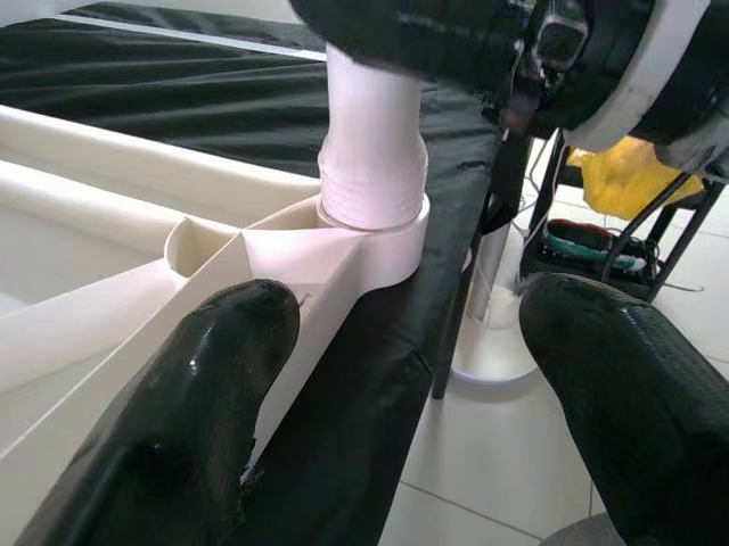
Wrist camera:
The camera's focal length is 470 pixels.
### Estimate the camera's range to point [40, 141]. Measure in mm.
303 millimeters

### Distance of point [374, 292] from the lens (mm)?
227 millimeters

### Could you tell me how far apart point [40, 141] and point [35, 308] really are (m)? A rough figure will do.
0.19 meters

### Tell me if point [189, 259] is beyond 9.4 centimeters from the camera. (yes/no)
yes

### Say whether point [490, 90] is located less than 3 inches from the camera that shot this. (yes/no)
no

